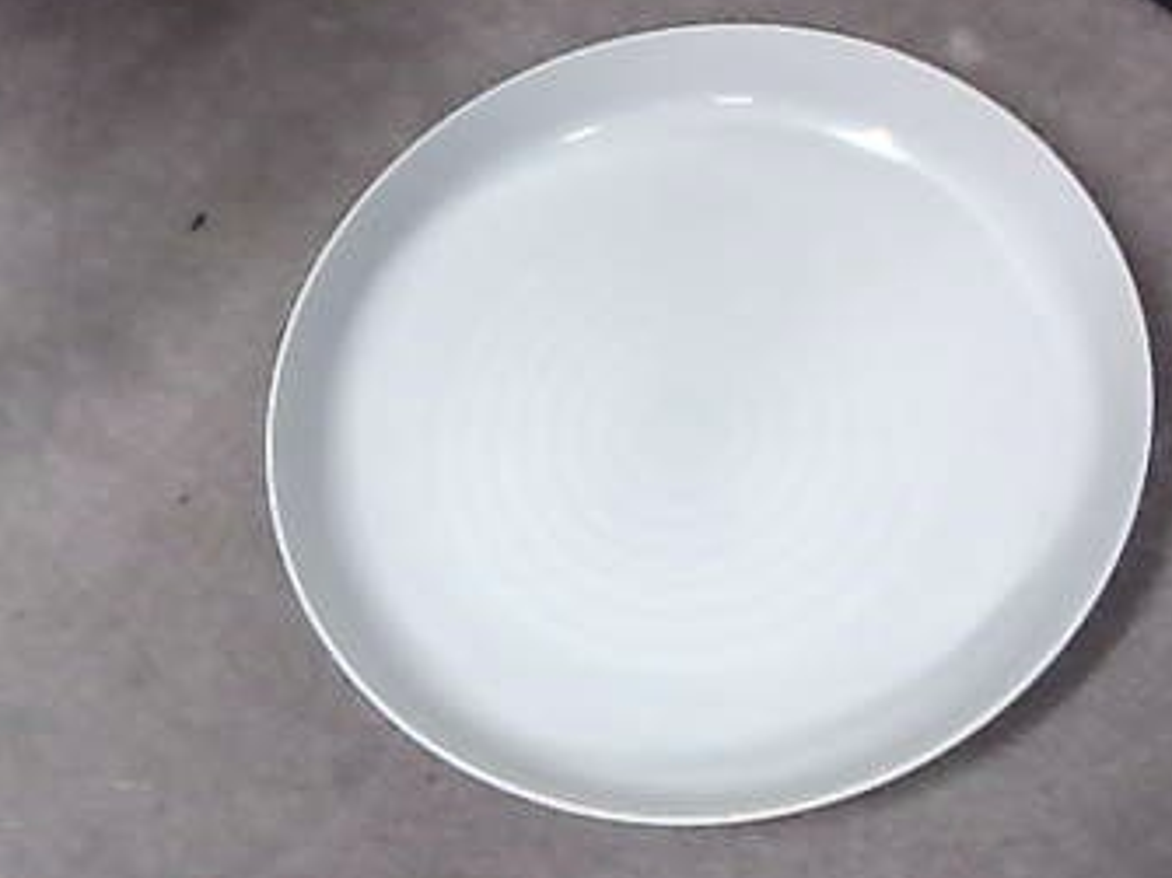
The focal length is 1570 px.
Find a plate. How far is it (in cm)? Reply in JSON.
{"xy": [708, 393], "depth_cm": 35.3}
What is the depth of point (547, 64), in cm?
37.2
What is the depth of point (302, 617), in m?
0.366
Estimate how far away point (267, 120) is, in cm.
41.3
